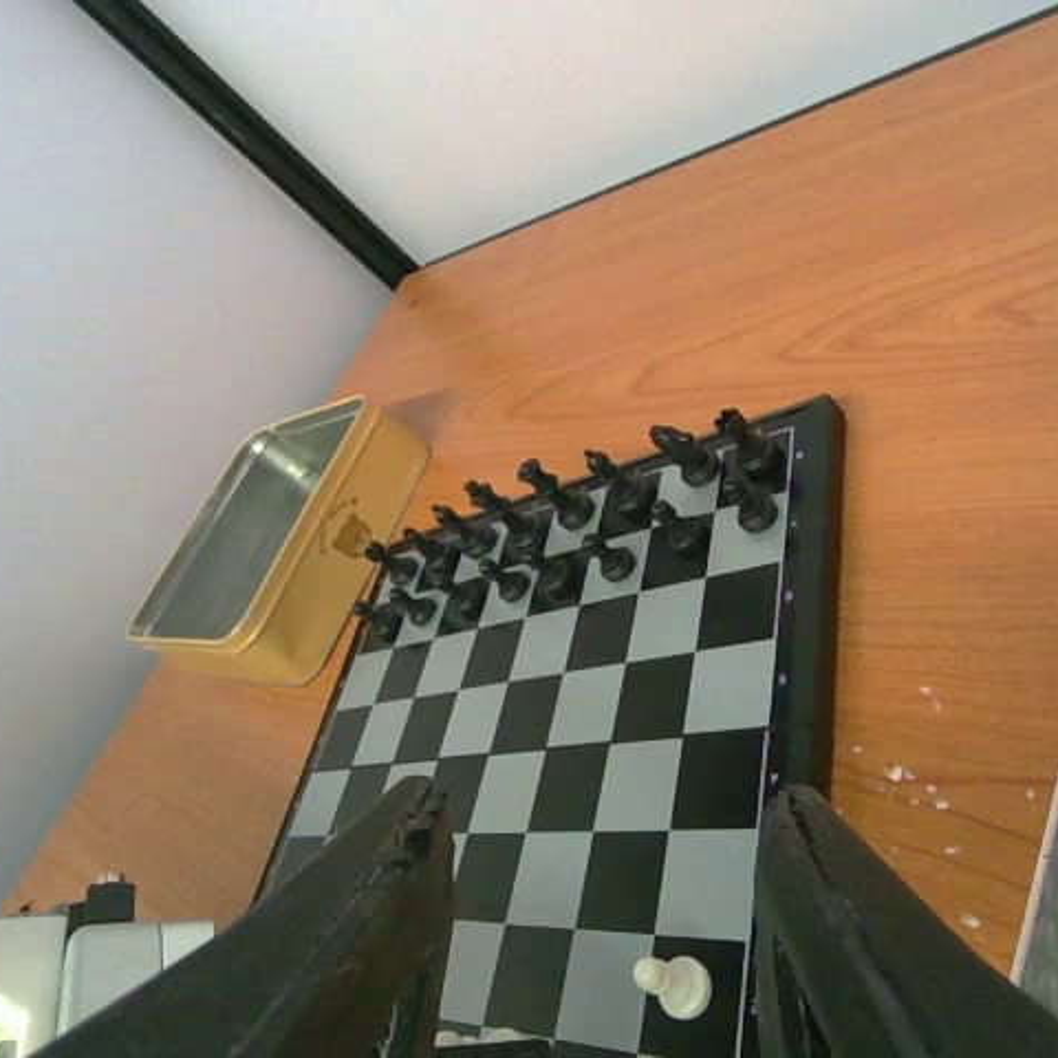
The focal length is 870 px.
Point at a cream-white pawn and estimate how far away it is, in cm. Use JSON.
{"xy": [677, 981], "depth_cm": 23.7}
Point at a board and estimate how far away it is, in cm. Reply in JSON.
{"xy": [609, 728], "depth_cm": 31.7}
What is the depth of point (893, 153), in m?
0.43
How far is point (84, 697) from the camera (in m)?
0.69
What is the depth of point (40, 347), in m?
0.68
